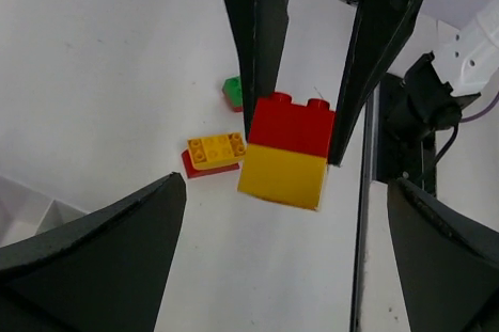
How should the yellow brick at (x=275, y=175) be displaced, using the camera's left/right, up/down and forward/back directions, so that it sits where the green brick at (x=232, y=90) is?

Left by 7.4 centimeters, up by 7.0 centimeters, forward by 35.5 centimeters.

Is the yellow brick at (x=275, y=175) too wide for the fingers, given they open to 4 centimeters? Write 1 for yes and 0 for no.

0

